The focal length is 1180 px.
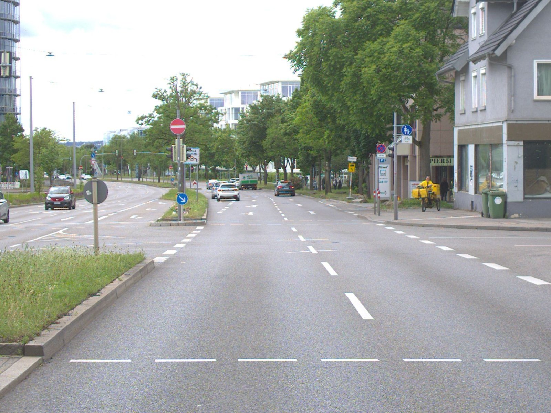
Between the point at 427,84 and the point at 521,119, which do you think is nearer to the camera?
the point at 521,119

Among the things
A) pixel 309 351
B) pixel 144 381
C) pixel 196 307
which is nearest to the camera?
pixel 144 381

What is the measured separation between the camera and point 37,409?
7.97 meters

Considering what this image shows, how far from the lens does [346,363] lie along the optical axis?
10032 mm

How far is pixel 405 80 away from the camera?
58.2m

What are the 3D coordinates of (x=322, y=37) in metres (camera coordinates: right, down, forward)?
(2.50, -8.89, 62.34)

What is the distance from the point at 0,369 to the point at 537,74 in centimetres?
3667

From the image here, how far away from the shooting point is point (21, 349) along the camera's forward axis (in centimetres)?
984

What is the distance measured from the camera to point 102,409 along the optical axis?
7.99 metres

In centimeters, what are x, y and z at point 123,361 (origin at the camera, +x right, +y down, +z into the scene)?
(-132, 133, 1020)

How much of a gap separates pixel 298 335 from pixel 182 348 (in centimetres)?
161

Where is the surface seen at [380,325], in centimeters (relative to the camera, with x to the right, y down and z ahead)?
(112, 126, 1264)

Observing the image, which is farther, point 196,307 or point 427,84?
point 427,84

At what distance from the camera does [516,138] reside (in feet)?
143

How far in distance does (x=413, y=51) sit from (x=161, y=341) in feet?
158

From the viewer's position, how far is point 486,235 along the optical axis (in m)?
33.9

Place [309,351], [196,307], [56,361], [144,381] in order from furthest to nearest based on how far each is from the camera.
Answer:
1. [196,307]
2. [309,351]
3. [56,361]
4. [144,381]

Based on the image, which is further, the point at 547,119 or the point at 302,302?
the point at 547,119

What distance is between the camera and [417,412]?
7.91 meters

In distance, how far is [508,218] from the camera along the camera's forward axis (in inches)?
1720

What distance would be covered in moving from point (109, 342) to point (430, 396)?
3.79 metres

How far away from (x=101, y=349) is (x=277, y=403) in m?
3.11

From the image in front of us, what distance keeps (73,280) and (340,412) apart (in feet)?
23.9
